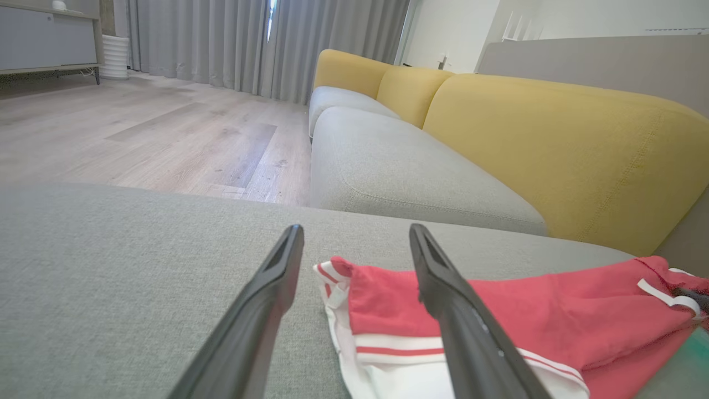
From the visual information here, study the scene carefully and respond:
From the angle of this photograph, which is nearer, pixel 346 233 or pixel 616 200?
pixel 346 233

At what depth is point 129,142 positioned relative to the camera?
1272 millimetres

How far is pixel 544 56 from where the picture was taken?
118.6 centimetres

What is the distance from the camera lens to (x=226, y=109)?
229.6 cm

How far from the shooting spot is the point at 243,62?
3094 mm

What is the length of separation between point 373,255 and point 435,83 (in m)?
1.55

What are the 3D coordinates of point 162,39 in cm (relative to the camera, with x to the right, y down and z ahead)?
(-209.4, -187.8, 285.8)

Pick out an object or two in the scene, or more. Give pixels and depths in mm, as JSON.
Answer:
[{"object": "sofa", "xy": [554, 149], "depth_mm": 734}, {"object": "wooden floor", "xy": [139, 133], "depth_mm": 1397}]

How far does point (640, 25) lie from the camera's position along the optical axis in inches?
40.11

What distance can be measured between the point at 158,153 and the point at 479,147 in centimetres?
141.9

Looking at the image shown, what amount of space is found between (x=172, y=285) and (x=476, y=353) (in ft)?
0.69

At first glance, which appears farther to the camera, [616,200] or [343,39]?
[343,39]

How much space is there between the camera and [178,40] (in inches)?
113.70

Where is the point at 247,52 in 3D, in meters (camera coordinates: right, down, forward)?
(-1.220, -1.817, 3.051)

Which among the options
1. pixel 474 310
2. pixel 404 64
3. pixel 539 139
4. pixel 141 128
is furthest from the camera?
pixel 404 64

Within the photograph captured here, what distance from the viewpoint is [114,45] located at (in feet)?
7.23

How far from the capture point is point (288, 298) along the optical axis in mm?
83

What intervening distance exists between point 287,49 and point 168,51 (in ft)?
4.30
